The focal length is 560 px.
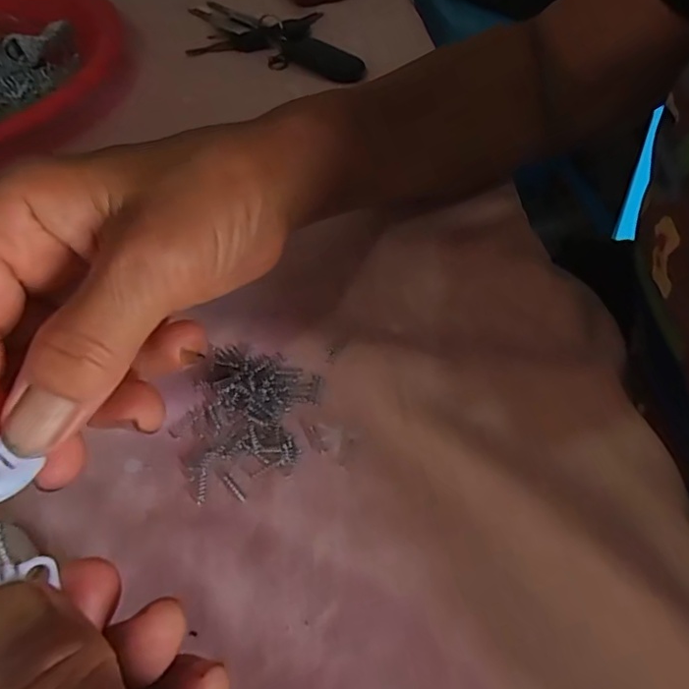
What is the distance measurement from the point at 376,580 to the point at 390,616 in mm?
11

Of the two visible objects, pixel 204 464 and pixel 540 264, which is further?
pixel 540 264

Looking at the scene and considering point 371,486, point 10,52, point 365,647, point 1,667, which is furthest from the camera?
point 10,52

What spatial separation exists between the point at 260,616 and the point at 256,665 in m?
0.01

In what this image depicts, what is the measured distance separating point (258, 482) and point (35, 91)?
11.27 inches

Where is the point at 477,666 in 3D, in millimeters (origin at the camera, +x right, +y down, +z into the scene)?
(42, 97, 189)

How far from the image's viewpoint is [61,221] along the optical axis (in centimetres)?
16.2

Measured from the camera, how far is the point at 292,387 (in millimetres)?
239

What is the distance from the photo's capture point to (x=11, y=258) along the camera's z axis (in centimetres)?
16.2

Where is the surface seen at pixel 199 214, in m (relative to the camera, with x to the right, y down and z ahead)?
(-0.042, -0.039, 0.161)

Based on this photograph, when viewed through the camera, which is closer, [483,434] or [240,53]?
[483,434]

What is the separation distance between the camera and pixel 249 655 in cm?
19.1

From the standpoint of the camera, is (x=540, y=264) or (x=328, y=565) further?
(x=540, y=264)

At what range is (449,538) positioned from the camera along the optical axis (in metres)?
0.21

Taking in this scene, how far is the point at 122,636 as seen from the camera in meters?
0.14

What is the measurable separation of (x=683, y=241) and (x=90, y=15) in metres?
0.41

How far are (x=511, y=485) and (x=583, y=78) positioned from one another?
213 mm

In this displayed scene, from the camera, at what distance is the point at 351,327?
0.25 m

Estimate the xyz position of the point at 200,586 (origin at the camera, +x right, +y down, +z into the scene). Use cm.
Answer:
(-4.6, 7.5, 20.0)

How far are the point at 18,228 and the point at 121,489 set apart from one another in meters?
0.10

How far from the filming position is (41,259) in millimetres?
167

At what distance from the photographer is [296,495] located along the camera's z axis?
0.22 m

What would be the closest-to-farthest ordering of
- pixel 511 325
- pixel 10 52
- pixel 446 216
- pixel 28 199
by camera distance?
pixel 28 199
pixel 511 325
pixel 446 216
pixel 10 52
